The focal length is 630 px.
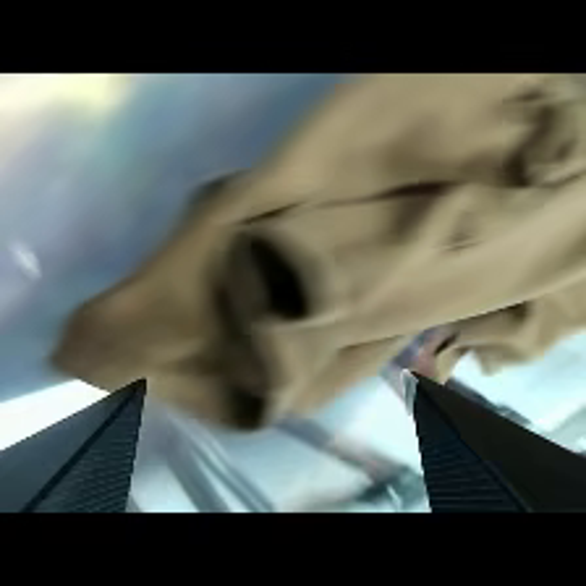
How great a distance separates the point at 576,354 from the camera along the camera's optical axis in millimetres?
627

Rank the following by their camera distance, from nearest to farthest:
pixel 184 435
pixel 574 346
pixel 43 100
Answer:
pixel 43 100 < pixel 184 435 < pixel 574 346

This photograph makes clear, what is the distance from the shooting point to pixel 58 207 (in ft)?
0.659

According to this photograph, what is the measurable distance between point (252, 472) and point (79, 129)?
0.222 meters

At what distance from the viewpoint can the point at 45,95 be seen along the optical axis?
7.16 inches

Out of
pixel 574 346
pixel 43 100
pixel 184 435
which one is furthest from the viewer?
pixel 574 346

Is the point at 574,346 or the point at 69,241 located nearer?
the point at 69,241

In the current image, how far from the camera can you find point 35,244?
202mm

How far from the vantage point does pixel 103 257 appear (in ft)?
0.722

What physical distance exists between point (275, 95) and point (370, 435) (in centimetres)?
26.3

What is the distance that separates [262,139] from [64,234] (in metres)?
0.084

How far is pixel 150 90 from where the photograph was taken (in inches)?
7.91

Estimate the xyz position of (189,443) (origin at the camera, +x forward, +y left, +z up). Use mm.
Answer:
(302, 40, -68)

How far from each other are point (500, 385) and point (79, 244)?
42.2cm

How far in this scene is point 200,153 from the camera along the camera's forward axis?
225mm

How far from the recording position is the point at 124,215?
217mm

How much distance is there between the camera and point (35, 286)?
20.9 cm

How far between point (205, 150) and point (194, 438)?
0.143 metres

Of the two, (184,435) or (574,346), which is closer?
(184,435)

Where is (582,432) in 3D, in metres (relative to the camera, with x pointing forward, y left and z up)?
(0.796, -0.391, -0.165)

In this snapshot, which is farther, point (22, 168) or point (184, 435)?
point (184, 435)

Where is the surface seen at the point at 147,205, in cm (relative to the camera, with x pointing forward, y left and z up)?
(22.1, 4.4, 3.4)
